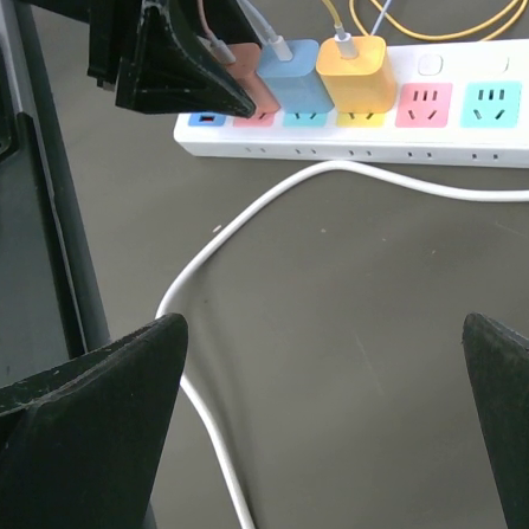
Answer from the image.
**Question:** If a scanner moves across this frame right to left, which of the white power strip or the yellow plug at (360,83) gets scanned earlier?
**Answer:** the white power strip

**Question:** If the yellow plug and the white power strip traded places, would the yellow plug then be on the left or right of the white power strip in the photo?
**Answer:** right

